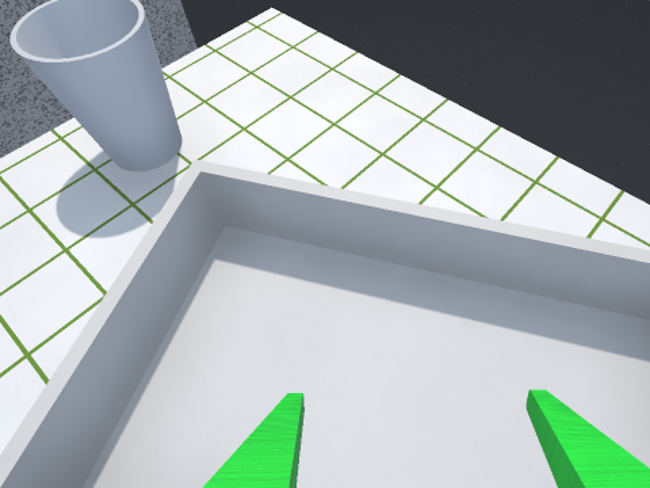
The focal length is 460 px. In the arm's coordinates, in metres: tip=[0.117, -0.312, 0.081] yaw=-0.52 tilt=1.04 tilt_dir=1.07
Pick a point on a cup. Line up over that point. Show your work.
Cup: pixel (106, 79)
Going straight down, the gripper lands at: (403, 446)
Gap right in the image ≈ -0.151 m
Gap up in the image ≈ 0.173 m
Image right, in the arm's axes = (cos(yaw), sin(yaw)) = (cos(-0.52), sin(-0.52)) = (0.868, -0.497)
Image up, in the arm's axes = (-sin(yaw), cos(yaw)) = (0.497, 0.868)
Move = gap right · image right + gap up · image up = -0.151 · (0.868, -0.497) + 0.173 · (0.497, 0.868) = (-0.045, 0.225) m
Target = tip + move = (0.117, -0.312) + (-0.045, 0.225) = (0.072, -0.087) m
Length of the move = √((-0.045)² + 0.225²) = 0.229 m
Already lined up (within 0.02 m)? 0.229 ≥ 0.02, so no
